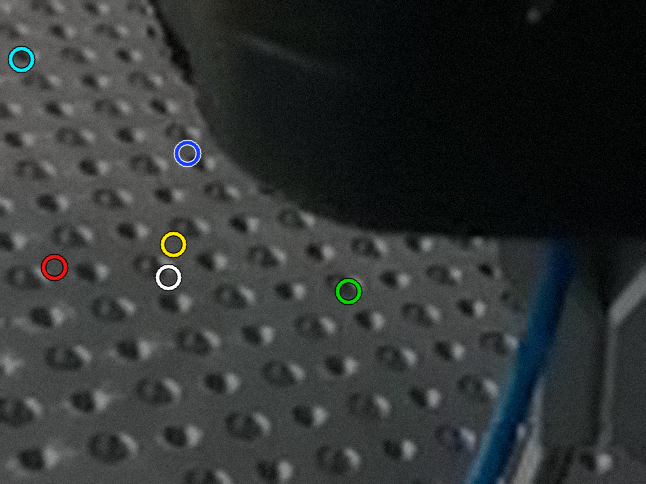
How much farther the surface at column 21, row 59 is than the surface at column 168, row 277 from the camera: 8 cm.
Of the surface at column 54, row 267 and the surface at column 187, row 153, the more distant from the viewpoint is the surface at column 187, row 153.
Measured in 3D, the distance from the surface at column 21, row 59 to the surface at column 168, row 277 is 11 cm.
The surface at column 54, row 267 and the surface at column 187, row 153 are 6 cm apart.
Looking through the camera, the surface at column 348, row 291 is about 35 cm away.
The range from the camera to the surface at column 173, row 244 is 35 cm.
